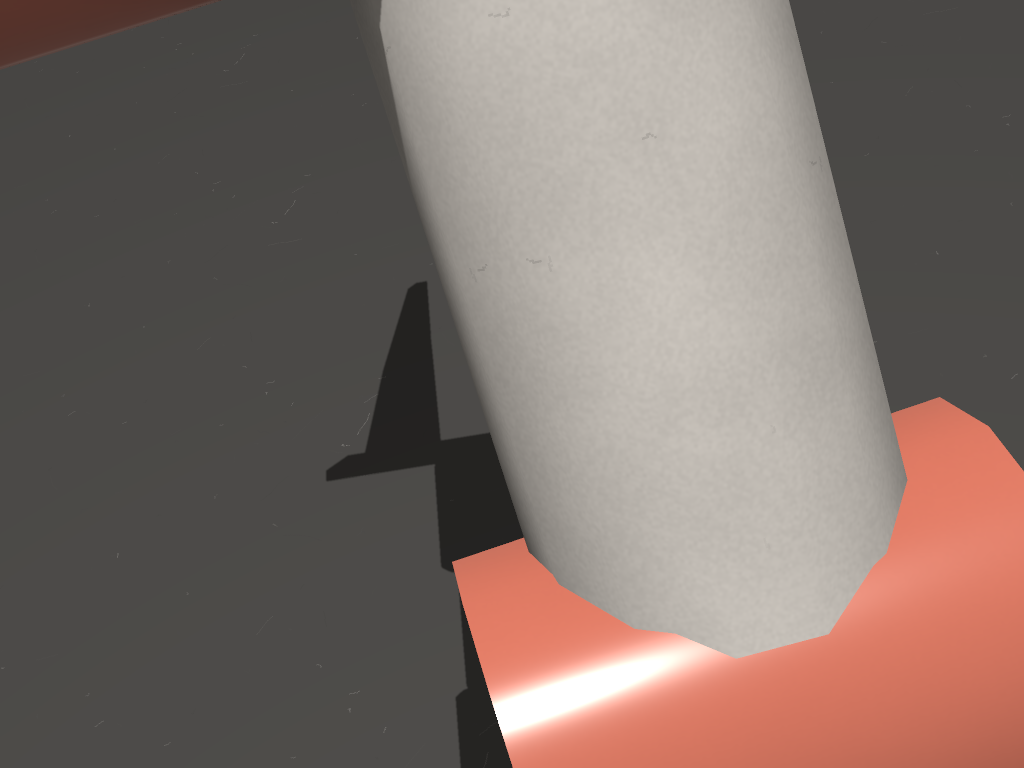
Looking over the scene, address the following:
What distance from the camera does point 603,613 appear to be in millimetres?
179

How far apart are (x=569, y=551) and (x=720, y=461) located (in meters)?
0.025

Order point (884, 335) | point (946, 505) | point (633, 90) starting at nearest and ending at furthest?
point (633, 90), point (946, 505), point (884, 335)

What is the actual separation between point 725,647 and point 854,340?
42 mm

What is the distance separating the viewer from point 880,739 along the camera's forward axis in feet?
0.559

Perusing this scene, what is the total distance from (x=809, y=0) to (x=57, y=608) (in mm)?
489

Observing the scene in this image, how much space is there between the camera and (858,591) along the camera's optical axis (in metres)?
0.175

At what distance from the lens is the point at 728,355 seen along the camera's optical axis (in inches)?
6.46

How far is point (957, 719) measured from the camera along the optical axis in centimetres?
17.1

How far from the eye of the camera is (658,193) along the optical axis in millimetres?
159

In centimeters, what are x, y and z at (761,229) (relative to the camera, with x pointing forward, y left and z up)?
(16.3, -2.9, 1.8)

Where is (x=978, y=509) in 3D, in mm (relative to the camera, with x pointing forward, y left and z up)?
(179, -60, -16)

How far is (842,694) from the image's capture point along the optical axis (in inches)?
6.71

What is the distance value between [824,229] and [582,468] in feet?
0.137

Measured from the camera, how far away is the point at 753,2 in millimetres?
161

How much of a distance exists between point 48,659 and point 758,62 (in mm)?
424

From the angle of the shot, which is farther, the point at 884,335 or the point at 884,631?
the point at 884,335

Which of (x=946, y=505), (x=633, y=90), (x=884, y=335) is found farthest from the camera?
(x=884, y=335)

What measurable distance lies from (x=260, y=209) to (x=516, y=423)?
1.807 ft

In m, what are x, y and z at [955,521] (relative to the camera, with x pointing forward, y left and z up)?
(0.179, -0.057, -0.018)

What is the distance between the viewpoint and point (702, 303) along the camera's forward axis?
162 mm

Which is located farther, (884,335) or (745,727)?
(884,335)
